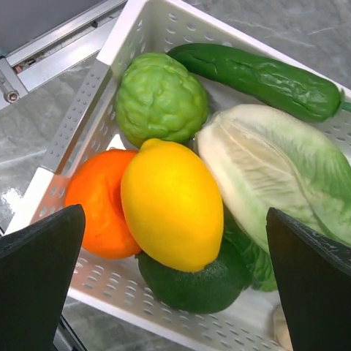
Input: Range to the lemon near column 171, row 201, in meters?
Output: 0.183 meters
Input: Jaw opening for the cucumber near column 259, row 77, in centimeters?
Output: 2.8 centimeters
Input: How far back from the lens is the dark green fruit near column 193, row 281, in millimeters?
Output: 221 millimeters
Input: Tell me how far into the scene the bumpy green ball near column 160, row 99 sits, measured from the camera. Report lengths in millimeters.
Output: 219 millimeters
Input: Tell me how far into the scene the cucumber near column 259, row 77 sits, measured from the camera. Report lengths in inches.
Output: 8.5 inches
